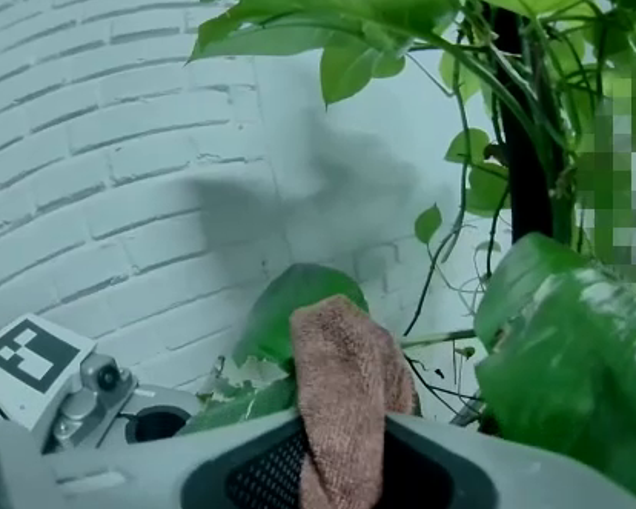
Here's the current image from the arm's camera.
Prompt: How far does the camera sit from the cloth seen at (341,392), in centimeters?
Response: 7.5 cm

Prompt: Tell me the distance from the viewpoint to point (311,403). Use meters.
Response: 0.074 m

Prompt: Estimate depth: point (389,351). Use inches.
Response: 3.7 in

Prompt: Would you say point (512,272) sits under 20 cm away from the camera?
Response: yes

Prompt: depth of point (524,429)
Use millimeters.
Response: 48 mm

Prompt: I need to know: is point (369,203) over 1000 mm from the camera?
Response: no

